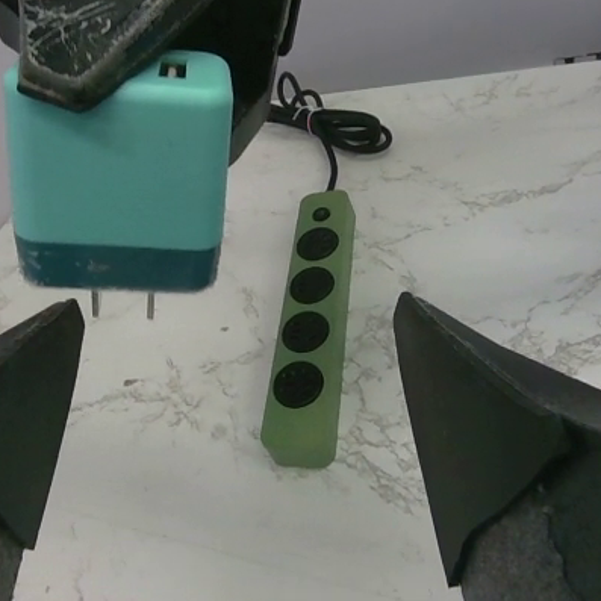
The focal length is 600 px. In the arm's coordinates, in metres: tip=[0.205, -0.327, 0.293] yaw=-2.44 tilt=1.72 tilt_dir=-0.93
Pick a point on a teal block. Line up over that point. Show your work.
Teal block: pixel (121, 170)
Going straight down, the gripper lands at: (236, 313)
Offset right in the image ≈ 0.003 m
Offset up in the image ≈ -0.014 m (as if seen from straight overhead; perspective puts the point's pixel above the landing spot)
Image right, in the arm's axes = (cos(yaw), sin(yaw)) = (cos(-2.44), sin(-2.44)) = (-0.764, -0.645)
Image up, in the arm's axes = (-sin(yaw), cos(yaw)) = (0.645, -0.764)
Move = offset right * image right + offset up * image up = 0.003 * (-0.764, -0.645) + (-0.014) * (0.645, -0.764) = (-0.011, 0.009) m
Target = tip + move = (0.205, -0.327) + (-0.011, 0.009) = (0.194, -0.318) m
Length of the move = sqrt((-0.011)^2 + 0.009^2) = 0.014 m
Lined up already (within 0.02 m)? 0.014 < 0.02, so yes
